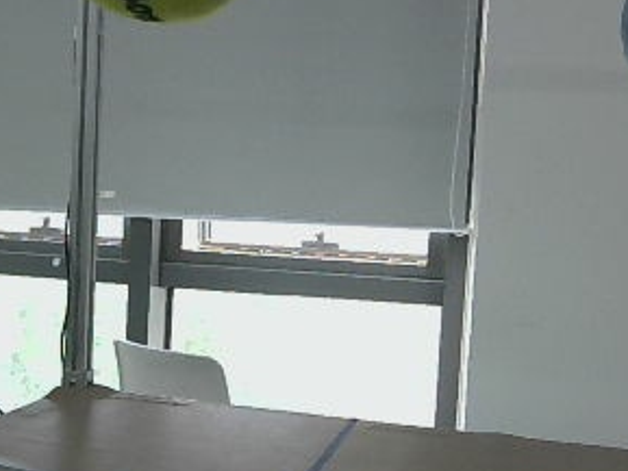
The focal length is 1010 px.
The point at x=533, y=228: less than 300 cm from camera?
yes
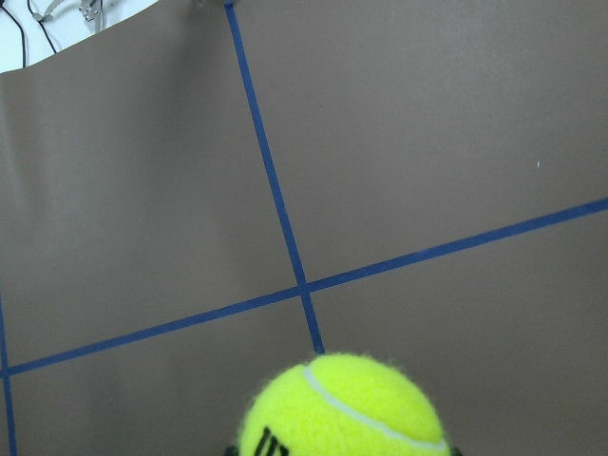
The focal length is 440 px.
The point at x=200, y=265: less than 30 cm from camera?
no
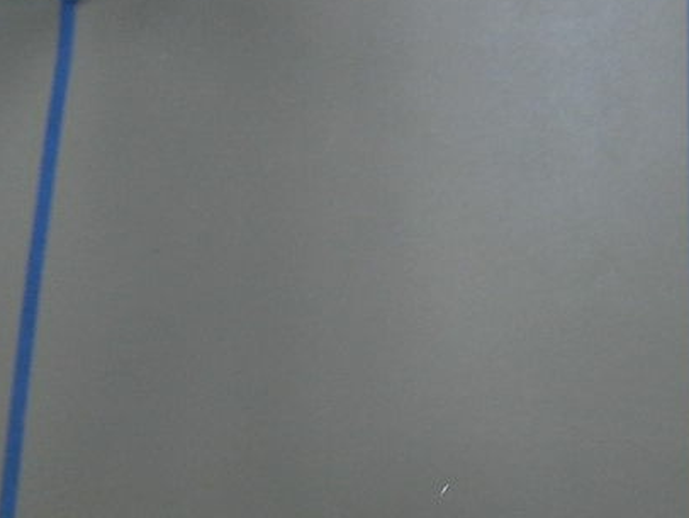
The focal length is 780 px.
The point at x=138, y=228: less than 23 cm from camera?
no
